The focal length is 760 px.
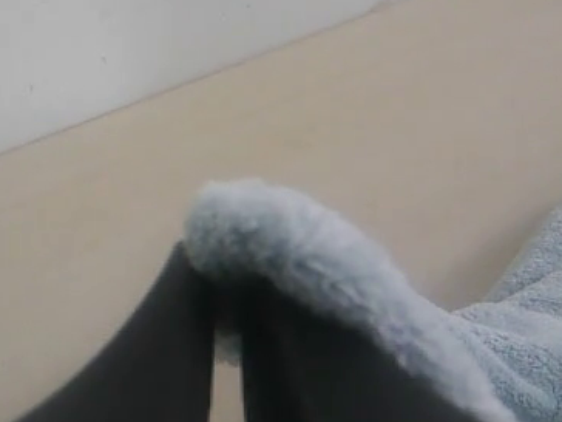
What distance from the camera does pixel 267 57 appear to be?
1.843 feet

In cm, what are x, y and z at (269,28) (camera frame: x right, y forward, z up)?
(-0.8, 55.0, 13.4)

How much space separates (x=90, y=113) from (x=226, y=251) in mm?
456

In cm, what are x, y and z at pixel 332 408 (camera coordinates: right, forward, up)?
(0.5, 7.1, -1.8)

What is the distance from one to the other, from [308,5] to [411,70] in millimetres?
90

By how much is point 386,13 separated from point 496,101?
0.125 metres

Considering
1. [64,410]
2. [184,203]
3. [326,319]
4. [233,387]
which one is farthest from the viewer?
[184,203]

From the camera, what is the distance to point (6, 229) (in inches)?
19.10

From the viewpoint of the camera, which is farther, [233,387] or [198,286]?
[233,387]

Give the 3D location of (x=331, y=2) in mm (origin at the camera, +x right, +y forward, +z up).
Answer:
(38, 556, 155)

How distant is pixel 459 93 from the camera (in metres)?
0.508

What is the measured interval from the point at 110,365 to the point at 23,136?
1.580 ft

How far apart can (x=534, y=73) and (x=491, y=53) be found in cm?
3.4

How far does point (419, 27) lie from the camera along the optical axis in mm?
561

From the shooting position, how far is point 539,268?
383mm

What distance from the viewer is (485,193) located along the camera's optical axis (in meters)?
0.450

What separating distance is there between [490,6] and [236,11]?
190 millimetres

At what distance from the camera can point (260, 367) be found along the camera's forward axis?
96mm

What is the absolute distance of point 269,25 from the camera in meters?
0.547

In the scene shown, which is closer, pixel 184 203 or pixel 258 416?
pixel 258 416

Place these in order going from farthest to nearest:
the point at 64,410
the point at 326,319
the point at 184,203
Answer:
1. the point at 184,203
2. the point at 326,319
3. the point at 64,410

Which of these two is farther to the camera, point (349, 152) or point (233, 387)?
point (349, 152)

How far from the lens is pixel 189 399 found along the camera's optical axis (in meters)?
0.073
